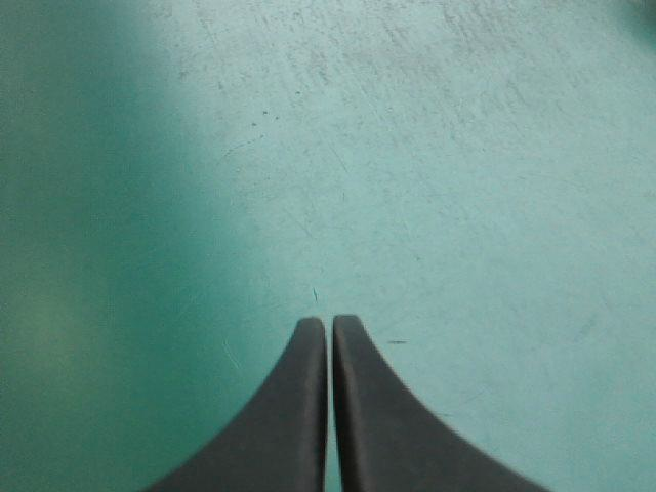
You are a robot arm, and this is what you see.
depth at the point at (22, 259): 307 mm.
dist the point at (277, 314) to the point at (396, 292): 67 mm.
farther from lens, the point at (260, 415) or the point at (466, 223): The point at (466, 223).
